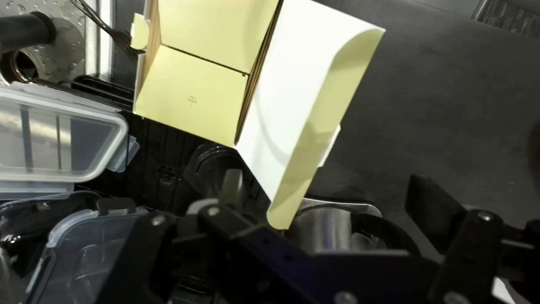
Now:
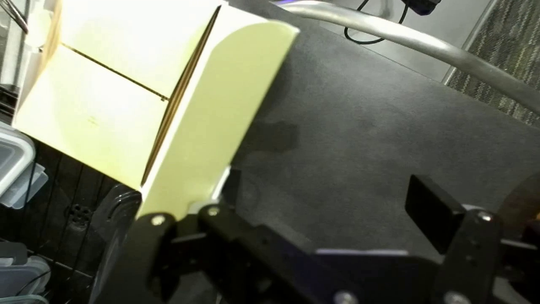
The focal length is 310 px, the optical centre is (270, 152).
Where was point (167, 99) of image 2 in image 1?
[247, 74]
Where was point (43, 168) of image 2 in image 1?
[135, 138]
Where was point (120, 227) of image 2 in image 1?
[208, 179]
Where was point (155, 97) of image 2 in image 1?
[237, 74]
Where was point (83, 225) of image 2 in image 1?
[169, 180]
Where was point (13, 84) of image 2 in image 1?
[95, 72]
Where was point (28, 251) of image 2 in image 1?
[134, 203]
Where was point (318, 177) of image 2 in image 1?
[359, 119]
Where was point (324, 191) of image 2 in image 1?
[365, 130]
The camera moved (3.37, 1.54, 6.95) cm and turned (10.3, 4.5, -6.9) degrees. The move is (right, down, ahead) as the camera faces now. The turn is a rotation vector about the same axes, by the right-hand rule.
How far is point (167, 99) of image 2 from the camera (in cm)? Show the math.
In image 1: (247, 74)
Lens distortion: small
Without the rotation = (247, 74) rotated by (-10.3, -4.5, 6.9) degrees = (229, 127)
Disparity in x = 229 - 167 = 62 px
Pixels from centre = 229 - 270 = -41 px
Depth = (focal length * move right - pixels from centre * move ahead) / disparity = (310 * 3.37 - (-41) * 6.95) / 62 = (1044.7 - (-284.95)) / 62 = 1329.65 / 62 = 21.4 cm
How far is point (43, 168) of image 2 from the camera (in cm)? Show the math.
In image 1: (135, 138)
Lens distortion: small
Without the rotation = (135, 138) rotated by (-10.3, -4.5, 6.9) degrees = (104, 176)
Disparity in x = 104 - 43 = 61 px
Pixels from centre = 104 - 270 = -166 px
Depth = (focal length * move right - pixels from centre * move ahead) / disparity = (310 * 3.37 - (-166) * 6.95) / 61 = (1044.7 - (-1153.7)) / 61 = 2198.4 / 61 = 36.0 cm
